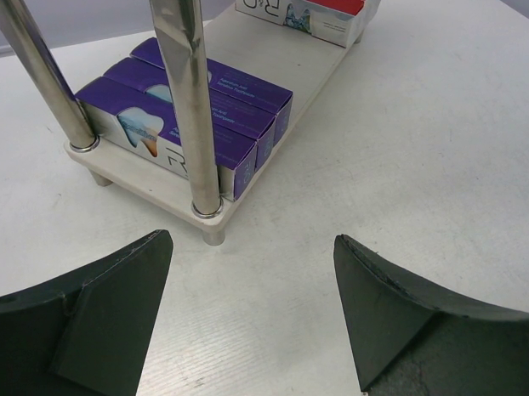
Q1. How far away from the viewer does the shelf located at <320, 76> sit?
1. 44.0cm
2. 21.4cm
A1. 1

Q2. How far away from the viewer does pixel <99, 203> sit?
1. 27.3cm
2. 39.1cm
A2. 2

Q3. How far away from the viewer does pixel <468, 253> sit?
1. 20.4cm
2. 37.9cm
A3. 2

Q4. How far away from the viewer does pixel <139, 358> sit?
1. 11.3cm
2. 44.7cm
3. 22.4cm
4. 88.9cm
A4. 1

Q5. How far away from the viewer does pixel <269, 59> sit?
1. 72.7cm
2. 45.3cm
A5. 2

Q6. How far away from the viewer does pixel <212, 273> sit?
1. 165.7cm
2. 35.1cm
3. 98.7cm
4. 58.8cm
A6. 2

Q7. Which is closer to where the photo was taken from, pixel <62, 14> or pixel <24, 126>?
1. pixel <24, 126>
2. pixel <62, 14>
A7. 1

